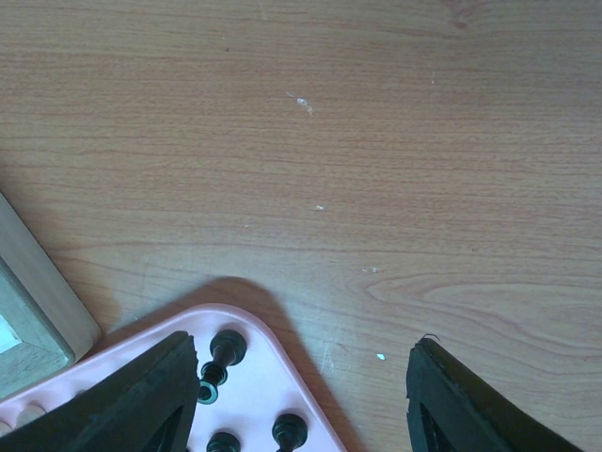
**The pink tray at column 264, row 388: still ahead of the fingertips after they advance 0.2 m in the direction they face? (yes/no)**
no

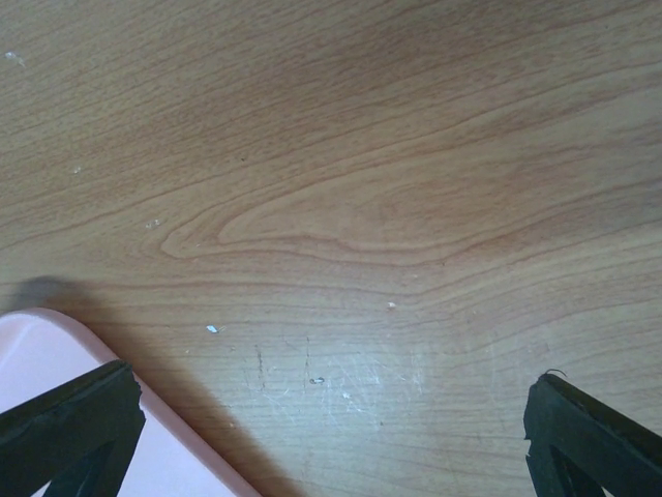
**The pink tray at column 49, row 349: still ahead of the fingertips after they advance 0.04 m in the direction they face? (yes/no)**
yes

